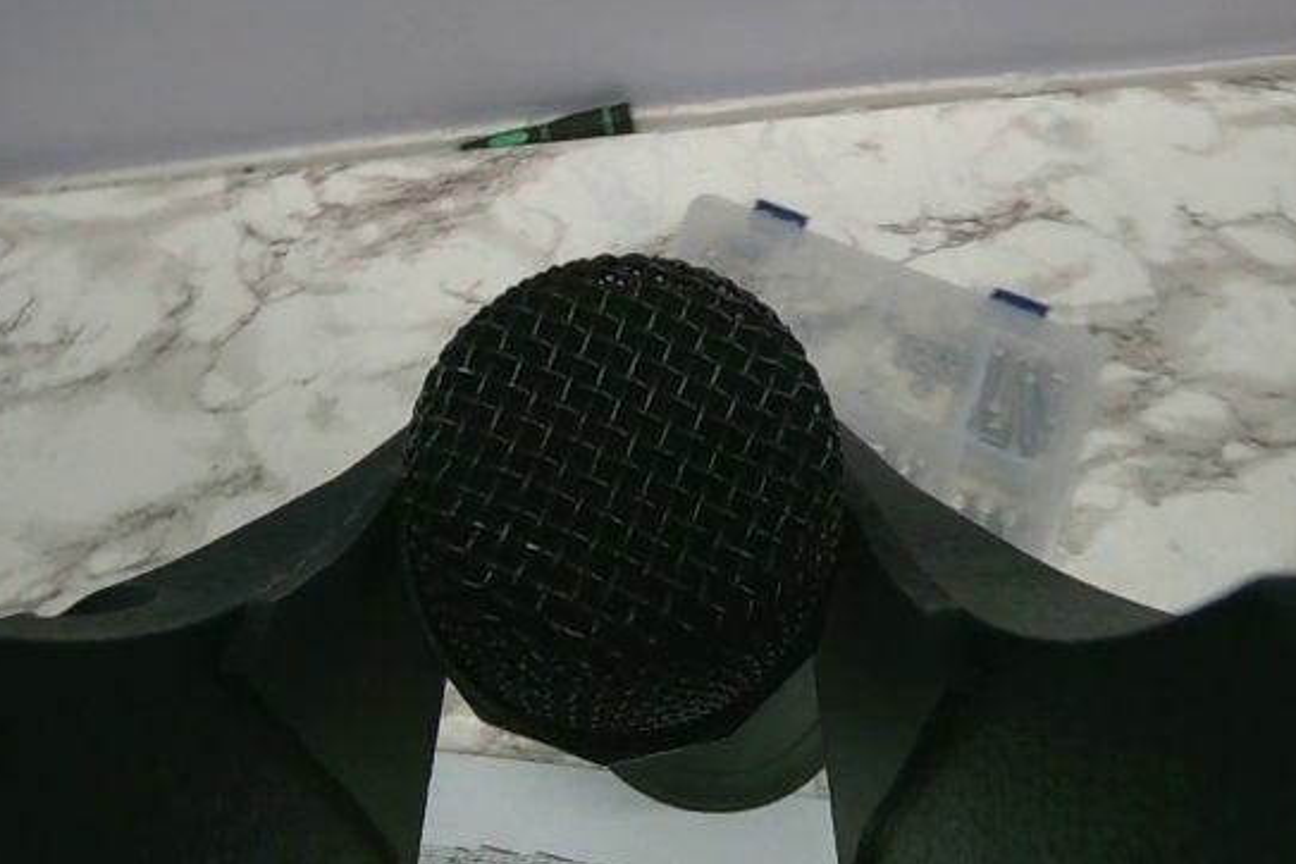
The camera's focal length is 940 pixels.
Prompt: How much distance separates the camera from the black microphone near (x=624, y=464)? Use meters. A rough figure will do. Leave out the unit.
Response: 0.10

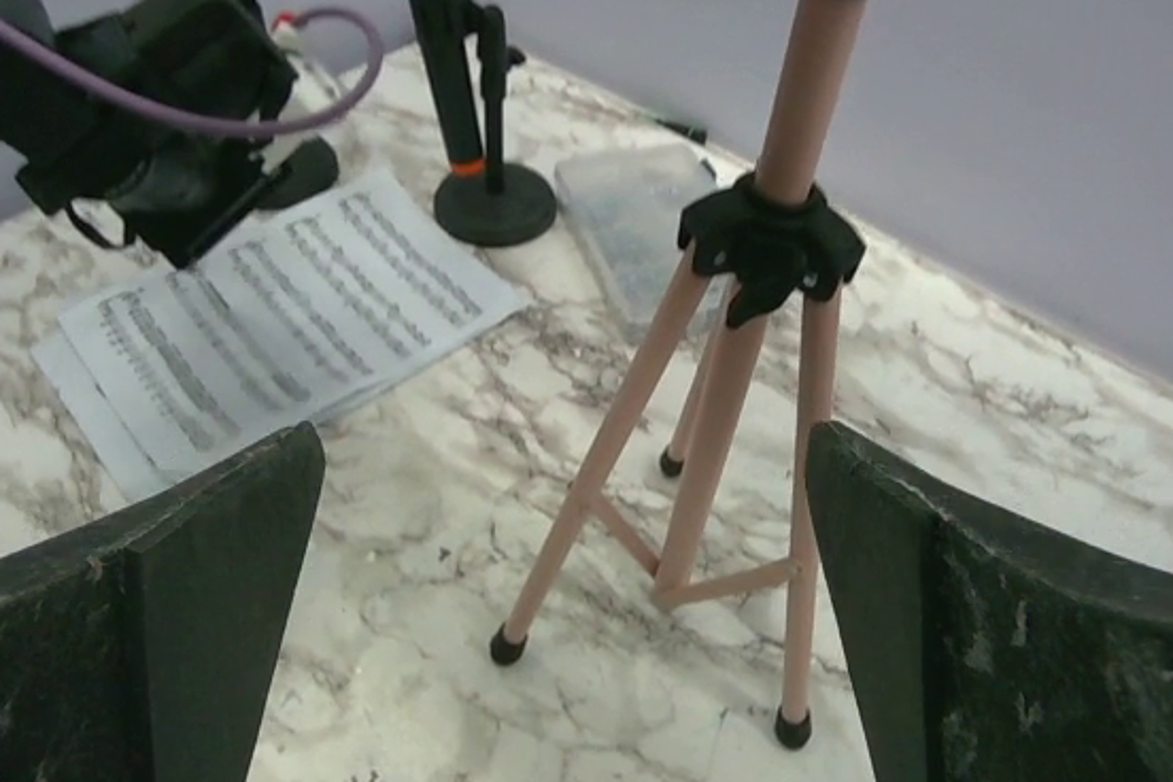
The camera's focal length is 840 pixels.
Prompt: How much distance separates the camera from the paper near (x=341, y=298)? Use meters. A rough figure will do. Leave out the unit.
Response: 0.68

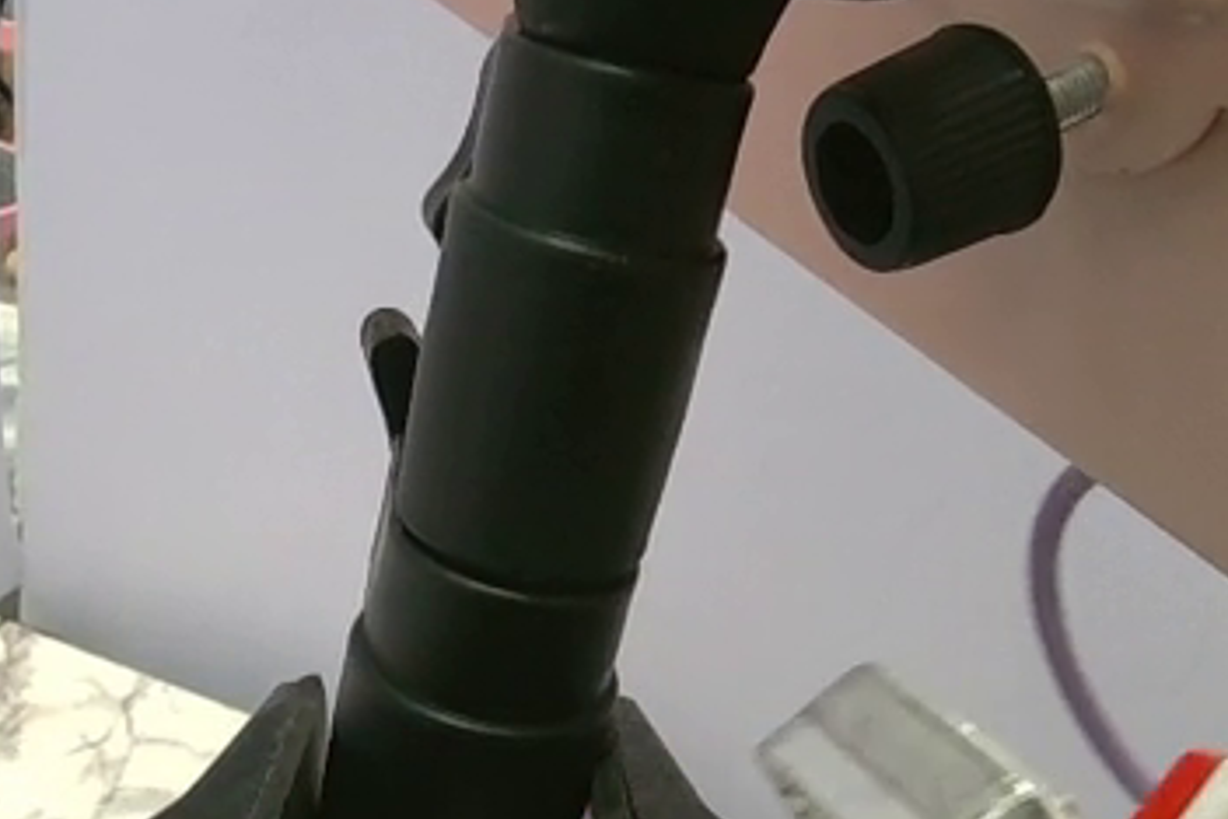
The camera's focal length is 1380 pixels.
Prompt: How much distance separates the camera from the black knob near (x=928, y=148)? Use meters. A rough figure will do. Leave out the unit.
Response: 0.12

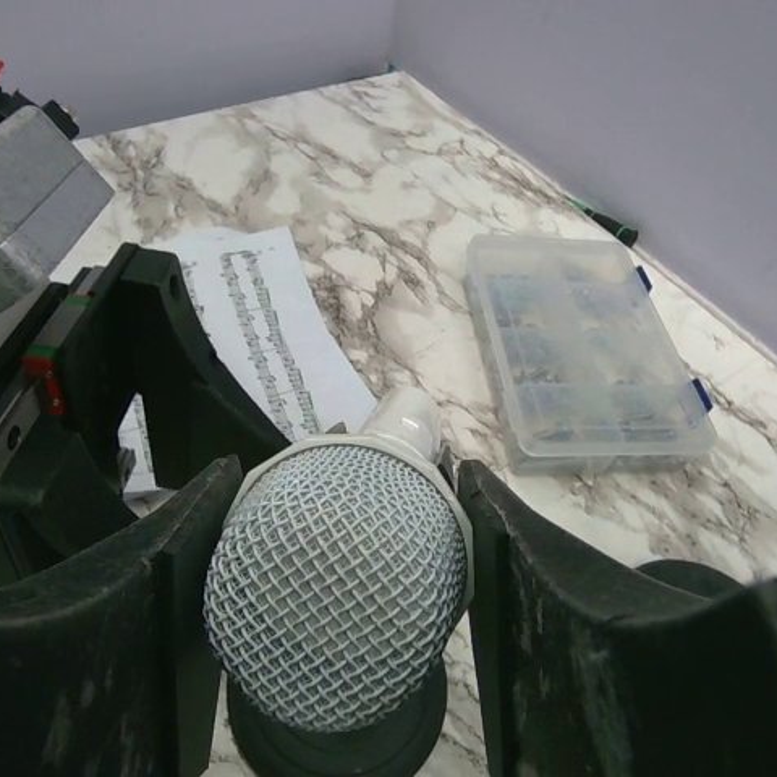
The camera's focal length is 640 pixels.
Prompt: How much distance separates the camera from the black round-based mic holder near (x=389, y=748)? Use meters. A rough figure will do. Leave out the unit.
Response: 0.31

